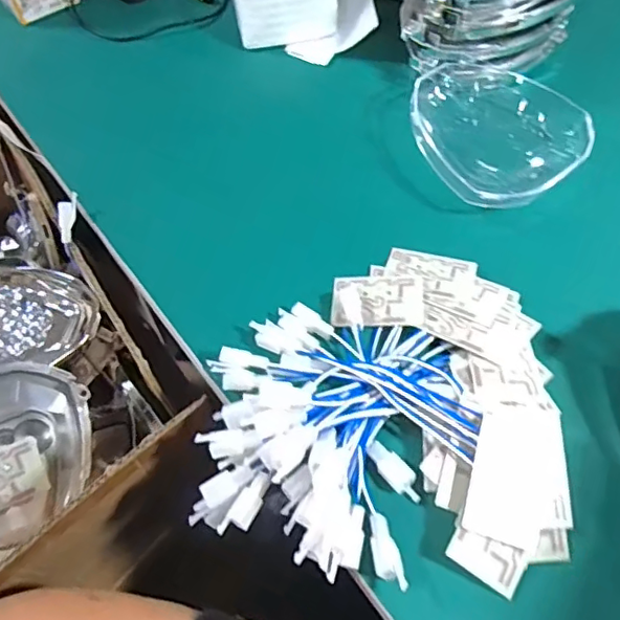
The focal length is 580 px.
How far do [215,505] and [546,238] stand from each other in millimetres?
467

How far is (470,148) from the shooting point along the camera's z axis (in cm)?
47.4

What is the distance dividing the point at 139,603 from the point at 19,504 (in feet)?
0.51

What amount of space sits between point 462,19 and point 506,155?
0.381ft

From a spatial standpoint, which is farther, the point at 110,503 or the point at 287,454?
the point at 110,503

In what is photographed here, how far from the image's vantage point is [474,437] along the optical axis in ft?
1.08

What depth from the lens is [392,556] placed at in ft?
1.01

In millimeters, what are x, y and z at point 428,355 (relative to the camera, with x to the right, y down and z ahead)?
(76, 28, 376)

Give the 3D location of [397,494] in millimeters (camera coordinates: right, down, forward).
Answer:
(49, 101, 334)

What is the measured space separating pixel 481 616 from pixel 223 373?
18.8cm

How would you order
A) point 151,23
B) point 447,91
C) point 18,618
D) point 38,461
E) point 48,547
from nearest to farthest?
1. point 18,618
2. point 48,547
3. point 38,461
4. point 447,91
5. point 151,23

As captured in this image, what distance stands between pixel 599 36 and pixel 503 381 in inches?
17.59

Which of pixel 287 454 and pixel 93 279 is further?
pixel 93 279

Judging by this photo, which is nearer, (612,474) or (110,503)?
(612,474)

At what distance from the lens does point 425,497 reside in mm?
332

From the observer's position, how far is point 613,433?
356 mm

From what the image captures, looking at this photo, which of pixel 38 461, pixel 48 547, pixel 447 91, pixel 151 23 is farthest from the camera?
pixel 151 23

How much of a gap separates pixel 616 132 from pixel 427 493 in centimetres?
47.3

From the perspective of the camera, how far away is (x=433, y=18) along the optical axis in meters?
0.46

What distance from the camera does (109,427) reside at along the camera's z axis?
0.52m

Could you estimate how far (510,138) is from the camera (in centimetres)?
47.5

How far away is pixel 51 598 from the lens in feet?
1.06

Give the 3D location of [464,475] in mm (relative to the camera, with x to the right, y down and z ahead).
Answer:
(83, 88, 321)
